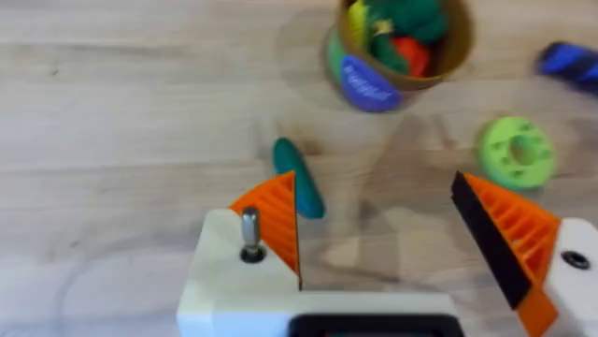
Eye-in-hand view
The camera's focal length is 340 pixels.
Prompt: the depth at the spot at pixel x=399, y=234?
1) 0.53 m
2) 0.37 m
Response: 2) 0.37 m

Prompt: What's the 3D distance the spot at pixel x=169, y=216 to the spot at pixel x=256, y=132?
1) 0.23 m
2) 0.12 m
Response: 2) 0.12 m

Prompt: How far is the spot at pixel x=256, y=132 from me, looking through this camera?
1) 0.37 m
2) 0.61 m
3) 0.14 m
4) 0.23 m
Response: 1) 0.37 m

